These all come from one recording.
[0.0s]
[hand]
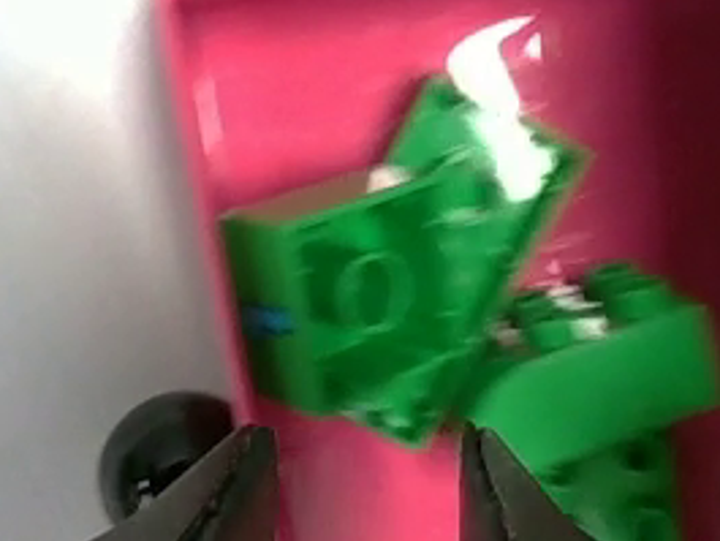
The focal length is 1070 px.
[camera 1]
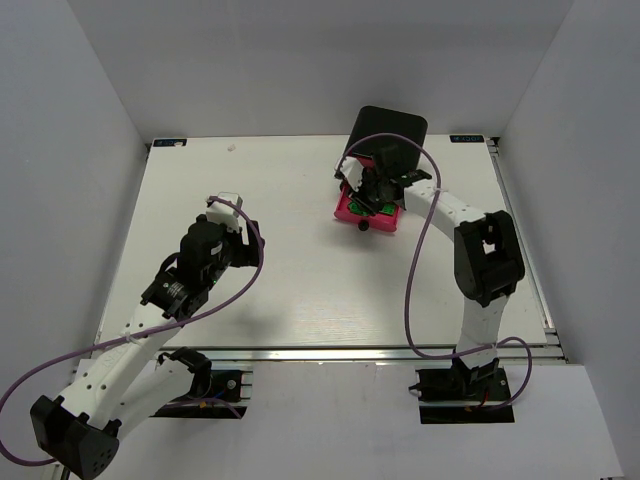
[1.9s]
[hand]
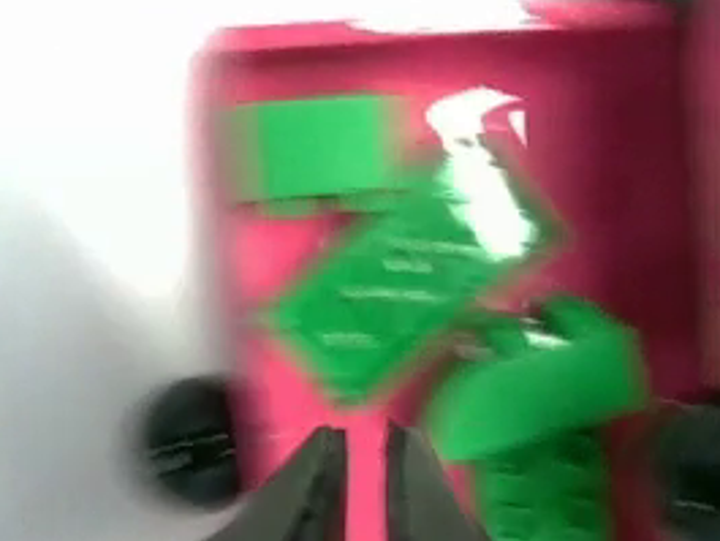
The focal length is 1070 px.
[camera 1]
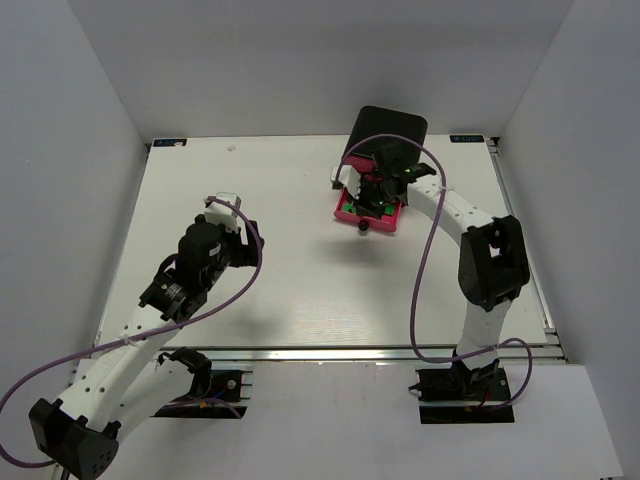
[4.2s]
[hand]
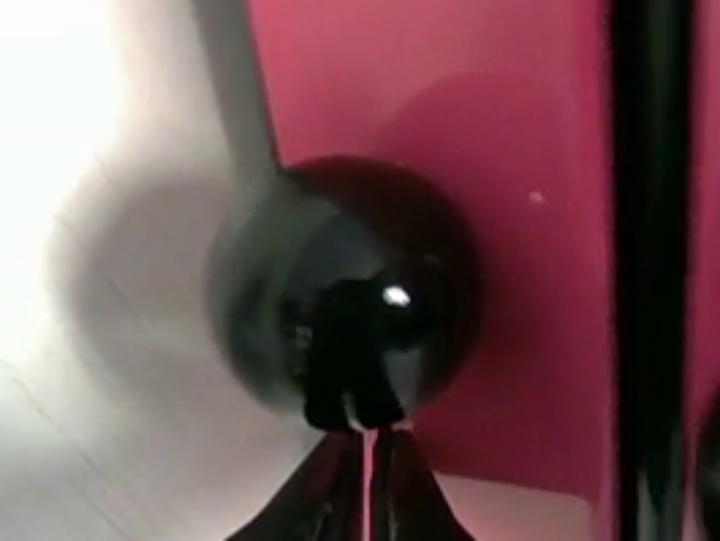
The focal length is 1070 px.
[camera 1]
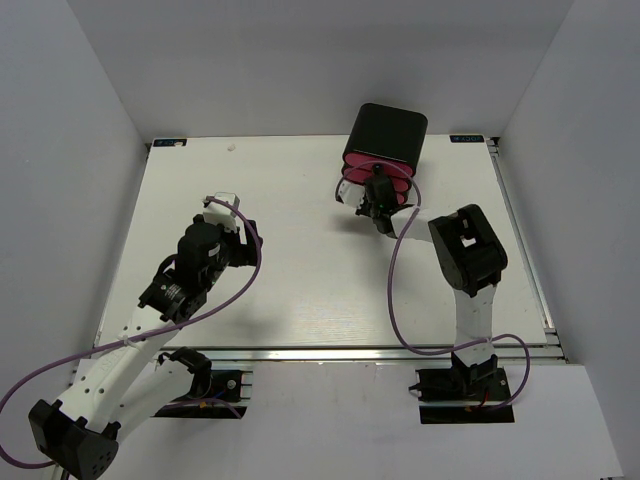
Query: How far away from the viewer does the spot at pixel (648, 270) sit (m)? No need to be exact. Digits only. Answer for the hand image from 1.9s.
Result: 0.25
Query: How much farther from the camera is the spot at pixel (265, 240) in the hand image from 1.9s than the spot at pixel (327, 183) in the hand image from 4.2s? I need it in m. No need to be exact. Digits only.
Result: 0.11
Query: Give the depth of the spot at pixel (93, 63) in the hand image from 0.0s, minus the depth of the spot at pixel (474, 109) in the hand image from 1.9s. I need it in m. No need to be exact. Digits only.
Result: -0.04
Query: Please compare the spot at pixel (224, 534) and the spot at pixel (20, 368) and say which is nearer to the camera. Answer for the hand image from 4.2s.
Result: spot at pixel (20, 368)
